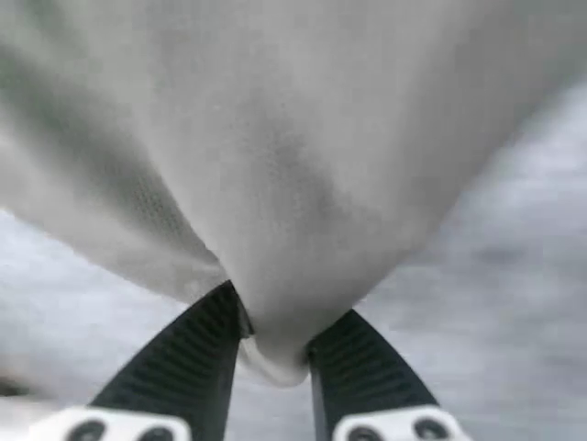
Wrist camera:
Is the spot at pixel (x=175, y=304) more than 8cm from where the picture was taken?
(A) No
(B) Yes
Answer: (B)
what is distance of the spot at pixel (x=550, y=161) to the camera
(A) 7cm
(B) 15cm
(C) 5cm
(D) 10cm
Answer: (D)
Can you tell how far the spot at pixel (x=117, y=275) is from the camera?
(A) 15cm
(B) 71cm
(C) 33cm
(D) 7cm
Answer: (A)
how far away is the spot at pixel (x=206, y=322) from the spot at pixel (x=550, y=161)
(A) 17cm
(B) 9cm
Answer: (B)
